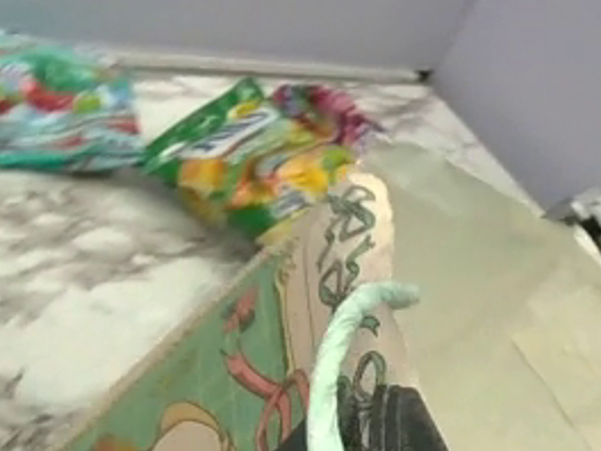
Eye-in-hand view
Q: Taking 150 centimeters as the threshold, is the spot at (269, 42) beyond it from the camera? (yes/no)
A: No.
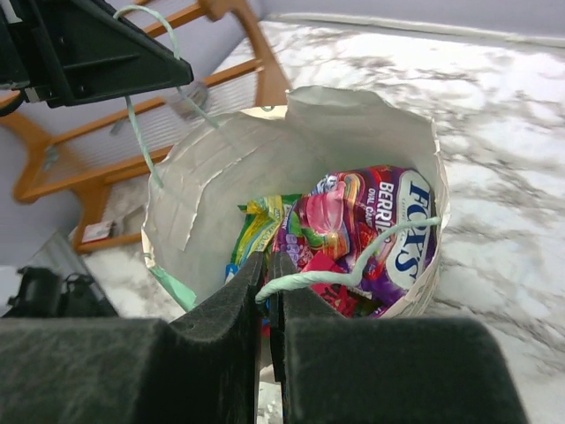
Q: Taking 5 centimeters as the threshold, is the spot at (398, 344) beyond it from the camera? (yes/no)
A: No.
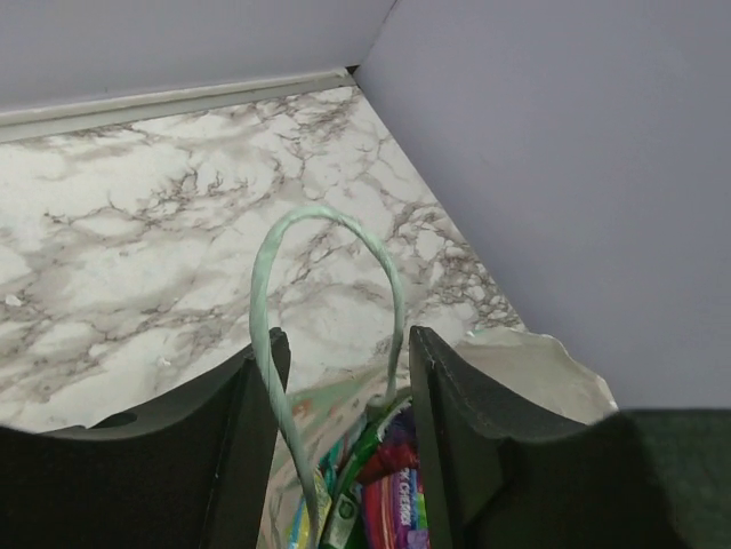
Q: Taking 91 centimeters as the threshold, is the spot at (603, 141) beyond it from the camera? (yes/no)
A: No.
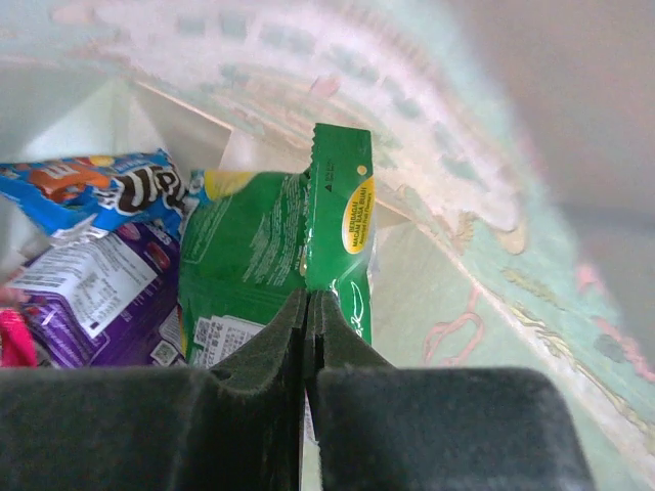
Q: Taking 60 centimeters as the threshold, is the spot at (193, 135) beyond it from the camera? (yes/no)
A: No.
